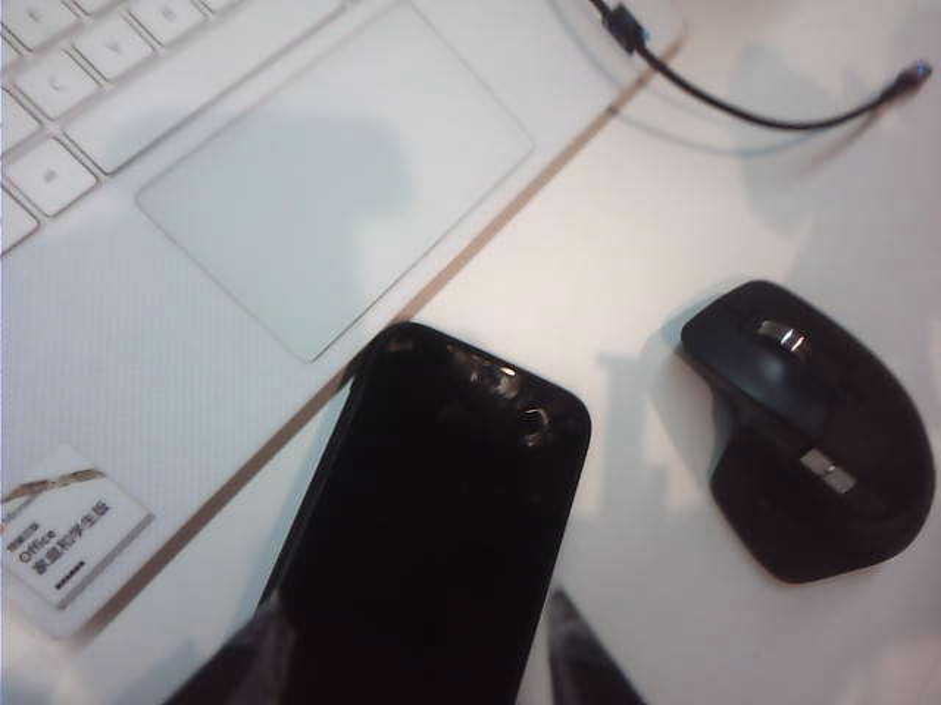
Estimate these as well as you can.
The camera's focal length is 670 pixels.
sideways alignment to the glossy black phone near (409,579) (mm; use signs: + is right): -14
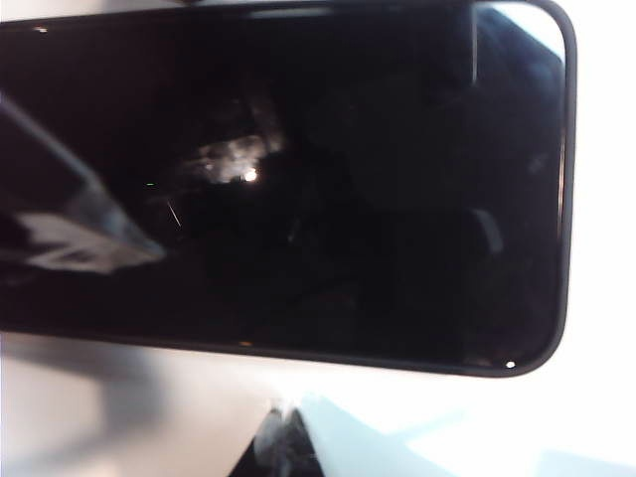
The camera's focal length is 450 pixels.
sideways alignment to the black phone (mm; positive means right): 8
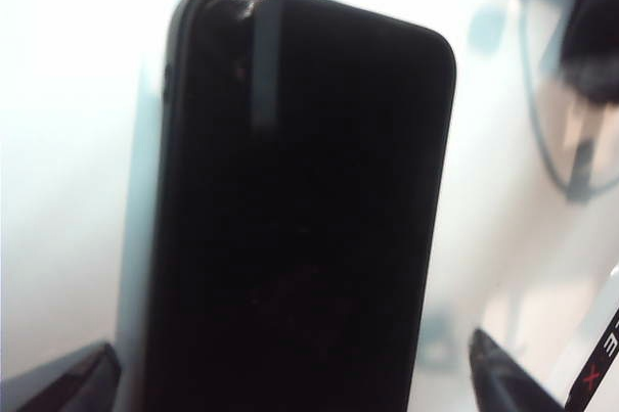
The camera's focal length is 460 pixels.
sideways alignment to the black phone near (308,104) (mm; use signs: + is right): 2
